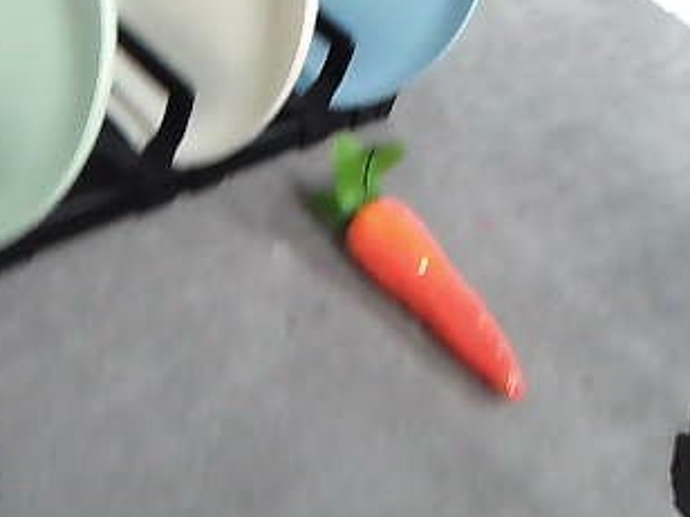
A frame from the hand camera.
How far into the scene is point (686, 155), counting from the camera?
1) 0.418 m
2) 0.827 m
2
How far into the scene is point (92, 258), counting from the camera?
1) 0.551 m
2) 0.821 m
1
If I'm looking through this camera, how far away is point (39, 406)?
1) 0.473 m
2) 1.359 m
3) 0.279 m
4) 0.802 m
1
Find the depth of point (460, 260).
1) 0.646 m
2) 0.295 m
1
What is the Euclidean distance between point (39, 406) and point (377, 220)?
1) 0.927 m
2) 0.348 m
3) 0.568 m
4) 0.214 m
4
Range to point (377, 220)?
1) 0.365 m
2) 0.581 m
2
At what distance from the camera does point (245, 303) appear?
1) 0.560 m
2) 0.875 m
1
